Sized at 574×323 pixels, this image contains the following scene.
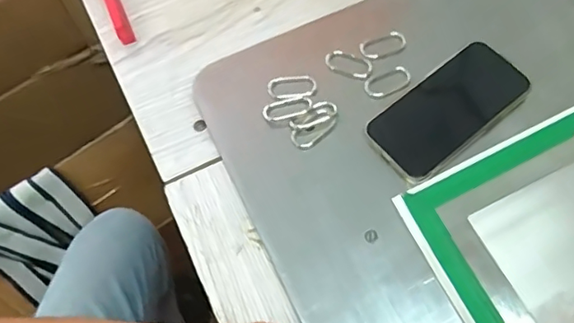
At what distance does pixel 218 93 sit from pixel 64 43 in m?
0.761

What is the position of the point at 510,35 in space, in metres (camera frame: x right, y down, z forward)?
(0.206, -0.116, 0.491)

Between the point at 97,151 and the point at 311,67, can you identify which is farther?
the point at 97,151

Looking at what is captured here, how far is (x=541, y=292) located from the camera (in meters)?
0.391

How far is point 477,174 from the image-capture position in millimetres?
446

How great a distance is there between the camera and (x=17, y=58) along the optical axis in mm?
1116

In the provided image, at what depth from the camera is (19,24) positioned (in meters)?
1.064

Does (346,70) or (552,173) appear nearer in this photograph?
(552,173)

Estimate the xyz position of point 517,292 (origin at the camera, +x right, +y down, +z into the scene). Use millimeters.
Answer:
(175, 99, 395)

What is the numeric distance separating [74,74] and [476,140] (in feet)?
3.215

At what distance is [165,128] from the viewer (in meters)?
0.509

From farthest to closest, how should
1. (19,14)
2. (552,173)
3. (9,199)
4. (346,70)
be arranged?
(19,14)
(9,199)
(346,70)
(552,173)

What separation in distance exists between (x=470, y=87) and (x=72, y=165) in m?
0.619

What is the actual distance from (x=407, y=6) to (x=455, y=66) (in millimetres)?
90

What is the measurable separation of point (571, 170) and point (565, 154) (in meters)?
0.016

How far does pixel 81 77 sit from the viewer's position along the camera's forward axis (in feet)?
4.013

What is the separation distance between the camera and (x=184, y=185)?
18.94 inches

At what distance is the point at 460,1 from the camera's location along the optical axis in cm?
52.6

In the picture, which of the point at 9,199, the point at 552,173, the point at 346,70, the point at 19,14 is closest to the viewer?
the point at 552,173

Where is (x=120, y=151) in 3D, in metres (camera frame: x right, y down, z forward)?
(-0.256, -0.015, 0.876)

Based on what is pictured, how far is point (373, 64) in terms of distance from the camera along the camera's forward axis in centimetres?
50.9
